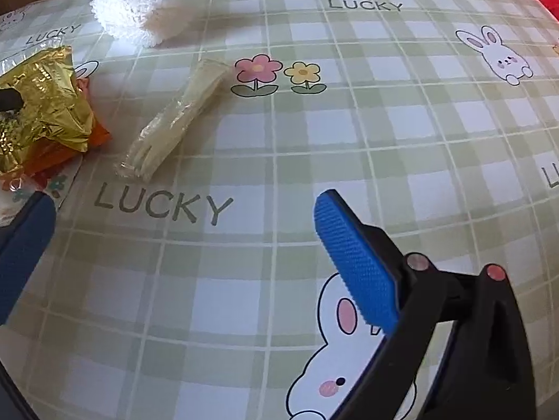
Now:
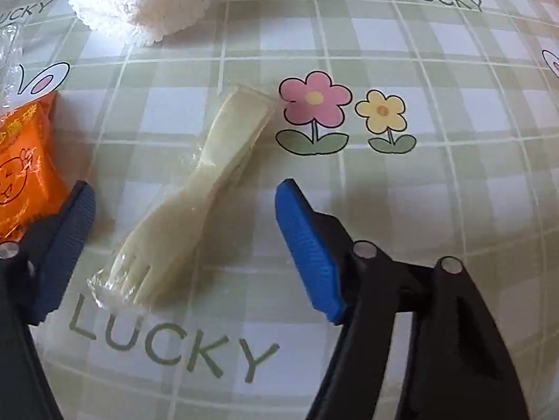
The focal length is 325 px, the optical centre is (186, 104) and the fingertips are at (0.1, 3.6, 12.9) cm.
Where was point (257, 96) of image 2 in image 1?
[218, 65]
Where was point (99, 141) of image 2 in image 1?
[120, 99]
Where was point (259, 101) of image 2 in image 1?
[218, 67]
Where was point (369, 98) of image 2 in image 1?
[294, 66]
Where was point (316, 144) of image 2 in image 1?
[256, 91]
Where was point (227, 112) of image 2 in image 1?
[198, 74]
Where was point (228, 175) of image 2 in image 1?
[198, 108]
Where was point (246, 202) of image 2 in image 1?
[210, 122]
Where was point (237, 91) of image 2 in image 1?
[206, 62]
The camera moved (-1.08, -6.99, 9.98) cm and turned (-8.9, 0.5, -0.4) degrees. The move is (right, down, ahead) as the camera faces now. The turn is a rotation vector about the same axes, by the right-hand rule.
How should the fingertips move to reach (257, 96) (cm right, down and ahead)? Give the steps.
Match in image 1: (218, 65)
Lens distortion: small
Corrected for the turn = (218, 65) rotated by (8.9, -0.5, 0.4) degrees = (217, 13)
Disparity in y = 13 - 96 = -83 px
Pixels from centre = 13 - 104 = -91 px
Depth = (focal length * move down - pixels from centre * move ahead) / disparity = (325 * (-6.99) - (-91) * 9.98) / (-83) = (-2271.75 - (-908.18)) / (-83) = -1363.57 / (-83) = 16.4 cm
Right of the camera = (x - centre x) * depth / focal length = (257 - 186) * 16.4 / 325 = 3.6 cm
Down from the camera = (y - centre y) * depth / focal length = (96 - 104) * 16.4 / 325 = -0.4 cm
From the fingertips = (right, down, depth) - fingertips = (3.6, -0.4, 16.4) - (0.1, 3.6, 12.9) = (3.5, -4.0, 3.5) cm
Between the fingers? no
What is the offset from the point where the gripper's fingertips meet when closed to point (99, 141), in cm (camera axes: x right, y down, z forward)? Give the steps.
Match in image 1: (120, 99)
Lens distortion: small
Corrected for the turn = (120, 99) rotated by (8.9, -0.5, 0.4) degrees = (116, 47)
Disparity in y = 47 - 141 = -94 px
Pixels from centre = 47 - 104 = -57 px
Depth = (focal length * move down - pixels from centre * move ahead) / disparity = (325 * (-6.99) - (-57) * 9.98) / (-94) = (-2271.75 - (-568.86)) / (-94) = -1702.89 / (-94) = 18.1 cm
Right of the camera ≈ -5.0 cm
Down from the camera ≈ 2.1 cm
From the fingertips = (right, down, depth) - fingertips = (-5.0, 2.1, 18.1) - (0.1, 3.6, 12.9) = (-5.1, -1.5, 5.2) cm
Between the fingers? no
